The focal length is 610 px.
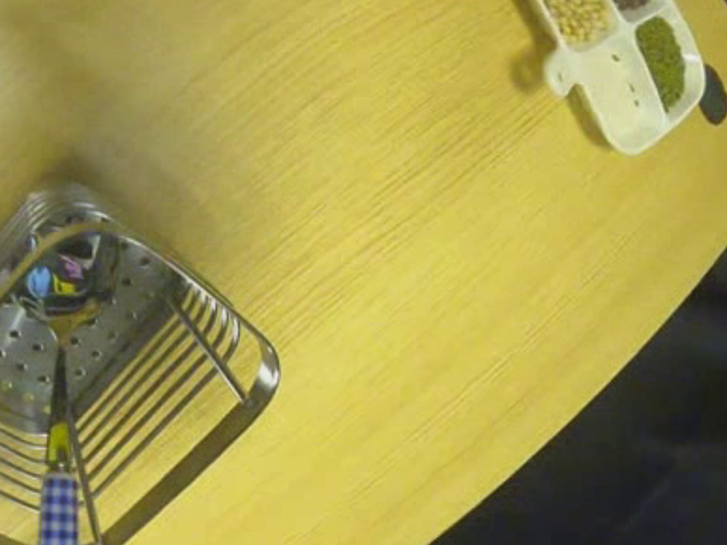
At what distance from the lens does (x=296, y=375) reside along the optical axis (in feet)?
0.99

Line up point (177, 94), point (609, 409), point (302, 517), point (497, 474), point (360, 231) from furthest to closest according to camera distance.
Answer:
point (609, 409)
point (497, 474)
point (302, 517)
point (360, 231)
point (177, 94)

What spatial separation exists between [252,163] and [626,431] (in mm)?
706

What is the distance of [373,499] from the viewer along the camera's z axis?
0.37 meters

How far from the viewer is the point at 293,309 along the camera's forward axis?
0.29 m

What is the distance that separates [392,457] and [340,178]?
19.8 cm

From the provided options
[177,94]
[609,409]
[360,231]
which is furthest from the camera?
[609,409]

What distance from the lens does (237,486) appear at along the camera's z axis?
1.023 feet

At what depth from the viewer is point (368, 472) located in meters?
0.36

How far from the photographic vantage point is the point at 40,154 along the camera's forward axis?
20.5cm

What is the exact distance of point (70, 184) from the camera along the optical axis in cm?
21.4

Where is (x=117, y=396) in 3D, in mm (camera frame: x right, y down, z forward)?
(-109, 62, 252)

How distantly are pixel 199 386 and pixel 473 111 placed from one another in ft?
0.68

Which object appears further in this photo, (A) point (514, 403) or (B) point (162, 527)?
(A) point (514, 403)

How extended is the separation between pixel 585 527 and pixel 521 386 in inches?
19.85

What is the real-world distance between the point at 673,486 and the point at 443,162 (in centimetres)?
69.5

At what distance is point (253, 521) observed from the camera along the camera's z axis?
330 mm

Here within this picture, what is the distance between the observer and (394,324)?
32.4 centimetres

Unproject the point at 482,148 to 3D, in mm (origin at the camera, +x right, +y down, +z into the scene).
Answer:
(65, -76, 313)

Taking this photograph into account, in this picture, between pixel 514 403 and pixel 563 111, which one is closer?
pixel 563 111

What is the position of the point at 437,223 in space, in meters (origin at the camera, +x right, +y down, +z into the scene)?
(0.038, -0.030, 0.315)

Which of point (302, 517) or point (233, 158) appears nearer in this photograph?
point (233, 158)

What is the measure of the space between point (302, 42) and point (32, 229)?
0.465 feet
